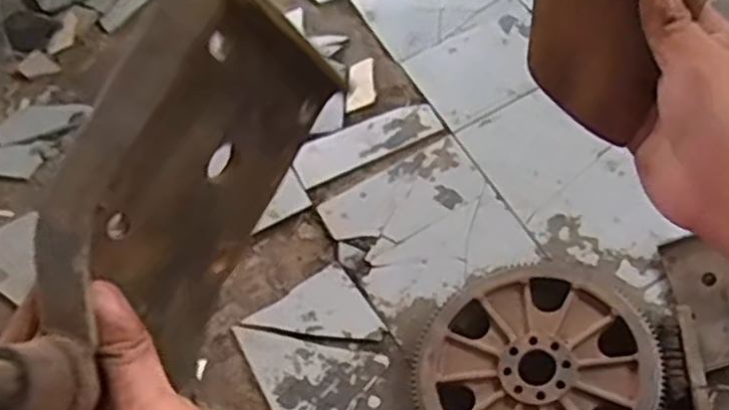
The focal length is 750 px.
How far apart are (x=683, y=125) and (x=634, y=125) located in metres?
0.051

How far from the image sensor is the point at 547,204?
1.084 meters

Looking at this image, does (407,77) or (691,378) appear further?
(407,77)

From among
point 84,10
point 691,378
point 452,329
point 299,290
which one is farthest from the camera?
point 84,10

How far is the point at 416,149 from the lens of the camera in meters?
1.186

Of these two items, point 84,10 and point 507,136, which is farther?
point 84,10

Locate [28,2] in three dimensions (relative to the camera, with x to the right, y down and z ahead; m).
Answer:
(-0.581, -0.348, 1.503)

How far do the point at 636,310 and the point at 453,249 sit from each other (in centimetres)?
28.3

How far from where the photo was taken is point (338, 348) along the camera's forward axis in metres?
1.034

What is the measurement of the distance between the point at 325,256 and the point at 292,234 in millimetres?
66

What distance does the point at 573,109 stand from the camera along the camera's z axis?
448 mm

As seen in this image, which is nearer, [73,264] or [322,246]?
[73,264]

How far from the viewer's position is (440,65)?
4.163ft

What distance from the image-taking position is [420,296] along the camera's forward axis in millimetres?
1058

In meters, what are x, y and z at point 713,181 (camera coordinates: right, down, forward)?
(0.183, -0.013, 0.375)

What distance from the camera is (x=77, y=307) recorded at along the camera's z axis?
323 mm

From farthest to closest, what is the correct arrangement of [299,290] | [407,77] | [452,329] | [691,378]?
1. [407,77]
2. [299,290]
3. [452,329]
4. [691,378]

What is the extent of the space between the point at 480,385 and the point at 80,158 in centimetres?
68.3

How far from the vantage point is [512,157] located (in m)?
1.140

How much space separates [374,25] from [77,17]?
1.755 feet

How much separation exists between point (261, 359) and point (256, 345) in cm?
2.3

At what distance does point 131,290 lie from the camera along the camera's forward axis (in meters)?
0.362

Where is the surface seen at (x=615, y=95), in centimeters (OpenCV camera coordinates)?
(14.4, -6.2, 42.1)
